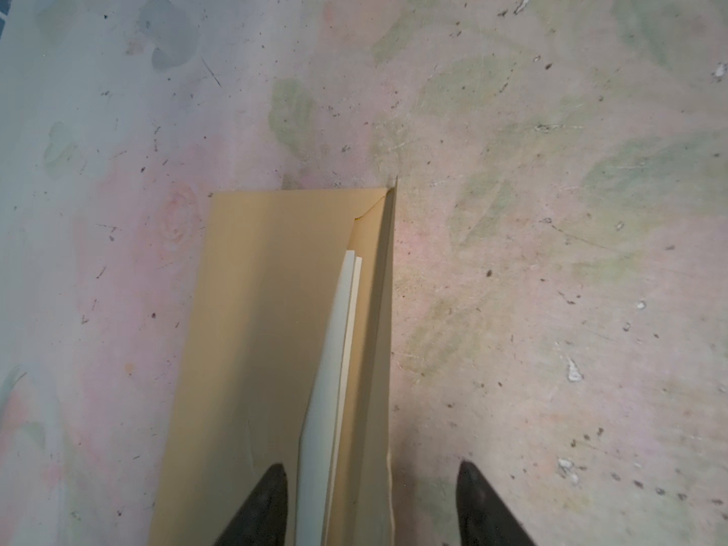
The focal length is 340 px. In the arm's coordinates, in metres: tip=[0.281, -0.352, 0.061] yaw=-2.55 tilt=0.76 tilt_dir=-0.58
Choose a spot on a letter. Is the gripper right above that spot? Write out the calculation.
Letter: pixel (332, 369)
Spot straight below the gripper: (408, 440)
Error right in the image: about -0.035 m
Error up in the image: about 0.027 m
Image right, in the arm's axes = (cos(yaw), sin(yaw)) = (cos(-2.55), sin(-2.55)) = (-0.830, -0.558)
Image up, in the arm's axes = (-sin(yaw), cos(yaw)) = (0.558, -0.830)
Move = error right * image right + error up * image up = -0.035 * (-0.830, -0.558) + 0.027 * (0.558, -0.830) = (0.044, -0.003) m
New position = tip + move = (0.281, -0.352) + (0.044, -0.003) = (0.325, -0.355) m
Distance to move = sqrt(0.044^2 + (-0.003)^2) = 0.044 m
Lined up (within 0.02 m)? 0.044 >= 0.02, so no
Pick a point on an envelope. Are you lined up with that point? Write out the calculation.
Envelope: pixel (263, 342)
Spot straight below the gripper: (408, 440)
Error right in the image: about -0.074 m
Error up in the image: about 0.039 m
Image right, in the arm's axes = (cos(yaw), sin(yaw)) = (cos(-2.55), sin(-2.55)) = (-0.830, -0.558)
Image up, in the arm's axes = (-sin(yaw), cos(yaw)) = (0.558, -0.830)
Move = error right * image right + error up * image up = -0.074 * (-0.830, -0.558) + 0.039 * (0.558, -0.830) = (0.083, 0.009) m
New position = tip + move = (0.281, -0.352) + (0.083, 0.009) = (0.364, -0.343) m
Distance to move = sqrt(0.083^2 + 0.009^2) = 0.083 m
Lined up (within 0.02 m)? 0.083 >= 0.02, so no
